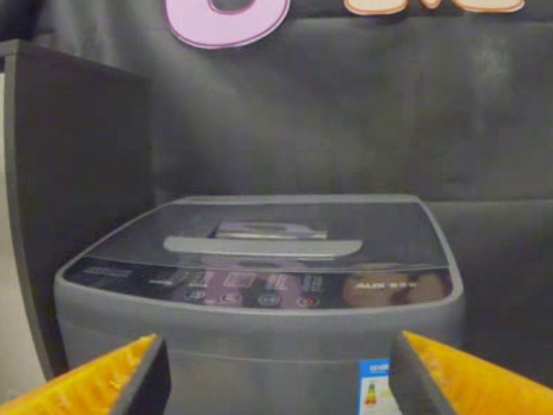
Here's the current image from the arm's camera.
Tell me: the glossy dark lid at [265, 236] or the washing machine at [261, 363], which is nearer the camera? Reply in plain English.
Depth-wise, of the glossy dark lid at [265, 236] and the washing machine at [261, 363], the nearer is the washing machine.
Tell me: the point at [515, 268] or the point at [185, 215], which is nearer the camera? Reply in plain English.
Depth-wise, of the point at [515, 268] and the point at [185, 215], the nearer is the point at [185, 215].
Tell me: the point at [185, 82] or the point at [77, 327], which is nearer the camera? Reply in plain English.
Depth-wise, of the point at [185, 82] and the point at [77, 327], the nearer is the point at [77, 327].
